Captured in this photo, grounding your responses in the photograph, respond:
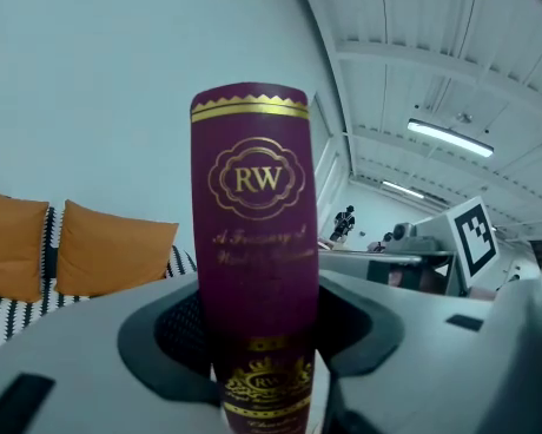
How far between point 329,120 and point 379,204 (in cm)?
347.8

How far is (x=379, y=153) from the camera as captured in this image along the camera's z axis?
3.581 metres

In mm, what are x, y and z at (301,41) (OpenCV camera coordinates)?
(304, -1549, 1124)

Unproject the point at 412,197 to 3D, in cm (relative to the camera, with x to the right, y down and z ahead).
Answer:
(406.0, -40.4, 437.6)

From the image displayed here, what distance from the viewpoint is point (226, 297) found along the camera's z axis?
7.6cm

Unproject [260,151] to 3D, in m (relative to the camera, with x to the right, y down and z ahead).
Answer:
(-0.004, -0.024, 0.063)

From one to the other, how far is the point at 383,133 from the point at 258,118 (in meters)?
3.647

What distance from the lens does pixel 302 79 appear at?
1.398 m

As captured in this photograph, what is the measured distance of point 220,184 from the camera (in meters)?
0.067

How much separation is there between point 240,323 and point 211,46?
1145 millimetres

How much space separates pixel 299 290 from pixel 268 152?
61 millimetres

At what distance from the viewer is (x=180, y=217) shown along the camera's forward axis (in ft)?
3.443

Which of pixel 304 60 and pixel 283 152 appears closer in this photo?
pixel 283 152

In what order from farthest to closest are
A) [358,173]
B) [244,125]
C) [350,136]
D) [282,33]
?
[358,173]
[350,136]
[282,33]
[244,125]

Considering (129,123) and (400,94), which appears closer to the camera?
(129,123)

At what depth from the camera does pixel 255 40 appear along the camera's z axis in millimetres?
812

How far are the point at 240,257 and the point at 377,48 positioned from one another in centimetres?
218.6

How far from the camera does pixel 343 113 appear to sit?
261.2 cm

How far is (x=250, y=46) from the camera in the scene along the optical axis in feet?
2.673

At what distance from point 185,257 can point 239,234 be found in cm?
101.3

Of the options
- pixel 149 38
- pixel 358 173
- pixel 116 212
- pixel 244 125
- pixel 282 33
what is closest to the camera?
pixel 244 125

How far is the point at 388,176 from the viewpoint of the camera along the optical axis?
4162 mm
